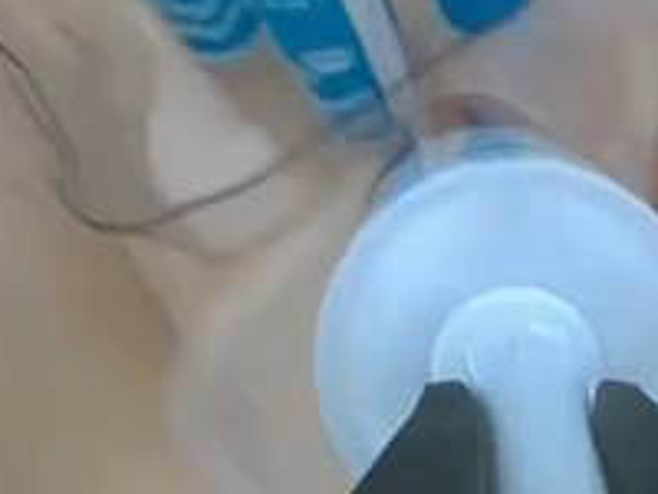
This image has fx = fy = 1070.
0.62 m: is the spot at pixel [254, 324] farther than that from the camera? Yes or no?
No.
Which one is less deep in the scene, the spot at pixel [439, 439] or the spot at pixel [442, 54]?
The spot at pixel [439, 439] is nearer the lens.
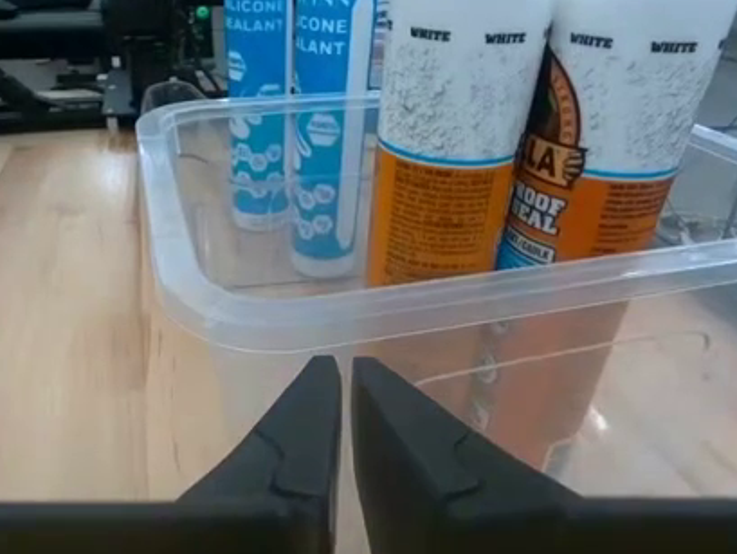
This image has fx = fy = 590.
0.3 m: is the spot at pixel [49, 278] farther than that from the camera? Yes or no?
Yes.
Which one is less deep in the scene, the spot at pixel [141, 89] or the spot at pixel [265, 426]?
The spot at pixel [265, 426] is nearer the lens.
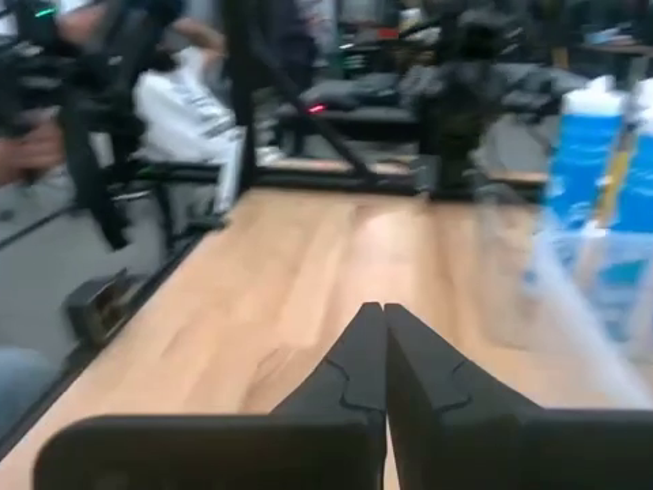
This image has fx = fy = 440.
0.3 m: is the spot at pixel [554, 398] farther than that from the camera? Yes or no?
Yes.
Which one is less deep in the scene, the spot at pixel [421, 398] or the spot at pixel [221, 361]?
The spot at pixel [421, 398] is nearer the lens.
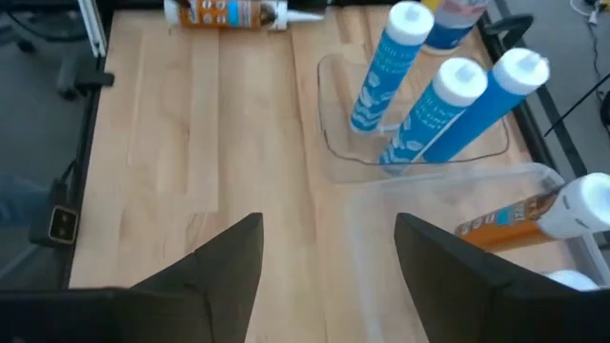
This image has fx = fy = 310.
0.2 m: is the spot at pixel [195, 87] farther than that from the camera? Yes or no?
Yes.
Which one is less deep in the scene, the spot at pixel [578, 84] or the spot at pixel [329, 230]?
The spot at pixel [329, 230] is nearer the lens.
